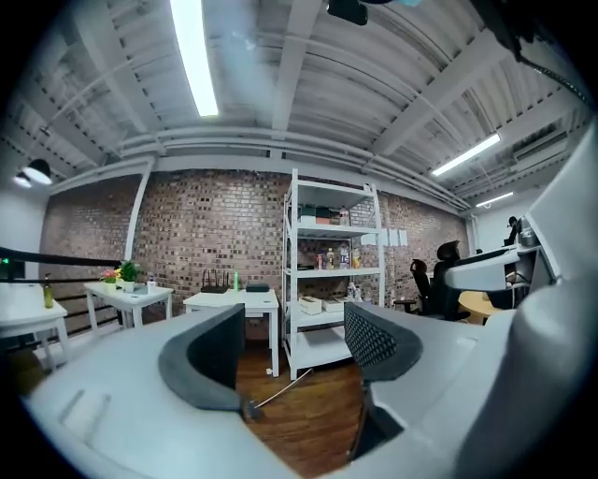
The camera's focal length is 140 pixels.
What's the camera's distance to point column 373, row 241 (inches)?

83.9 inches

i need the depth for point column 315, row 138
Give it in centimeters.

154.2 centimeters

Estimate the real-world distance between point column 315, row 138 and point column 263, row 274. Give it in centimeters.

179.8 centimeters

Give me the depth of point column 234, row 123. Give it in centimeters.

156.8 centimeters

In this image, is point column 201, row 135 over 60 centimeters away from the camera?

Yes

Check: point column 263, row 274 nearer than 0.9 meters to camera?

No

